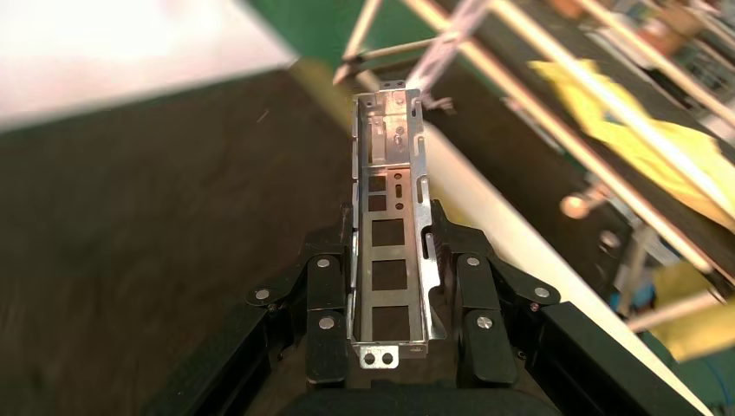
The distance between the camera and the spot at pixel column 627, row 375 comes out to 8.0 cm.
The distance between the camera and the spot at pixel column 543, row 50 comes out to 84.4 cm.
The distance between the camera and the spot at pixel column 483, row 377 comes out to 8.0 cm.
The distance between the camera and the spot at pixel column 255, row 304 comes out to 10.3 cm.
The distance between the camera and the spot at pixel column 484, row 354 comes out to 8.5 cm.
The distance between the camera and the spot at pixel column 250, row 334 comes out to 9.3 cm.
